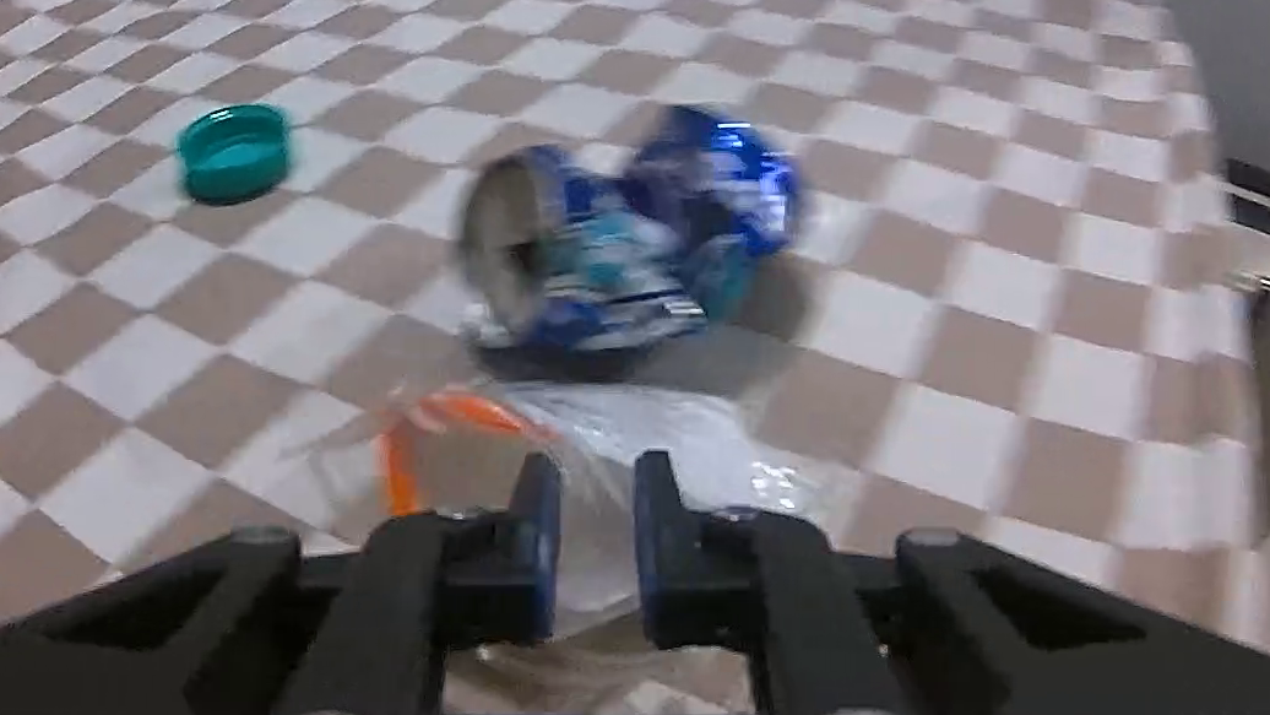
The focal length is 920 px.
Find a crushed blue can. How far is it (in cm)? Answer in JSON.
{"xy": [580, 263], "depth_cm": 24.3}
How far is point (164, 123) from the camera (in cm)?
39.3
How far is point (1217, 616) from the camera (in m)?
0.186
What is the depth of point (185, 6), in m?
0.496
